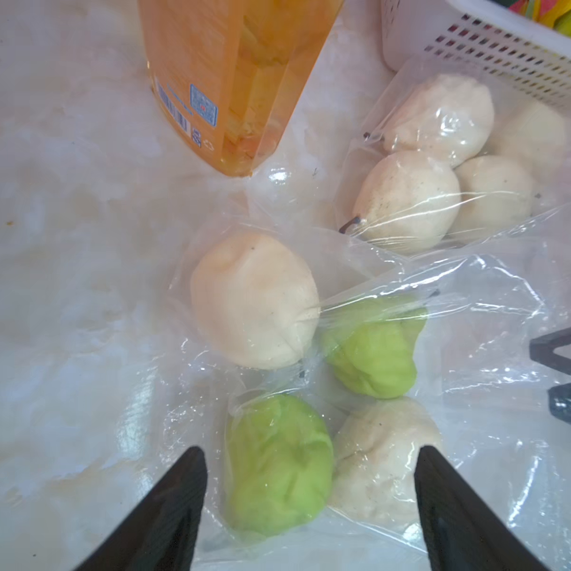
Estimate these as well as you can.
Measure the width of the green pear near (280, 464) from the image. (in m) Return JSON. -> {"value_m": 0.061}
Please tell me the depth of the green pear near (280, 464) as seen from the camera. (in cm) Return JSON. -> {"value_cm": 16.9}
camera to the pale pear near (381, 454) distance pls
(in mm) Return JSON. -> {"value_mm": 191}
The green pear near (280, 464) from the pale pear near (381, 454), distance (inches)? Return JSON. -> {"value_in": 2.4}
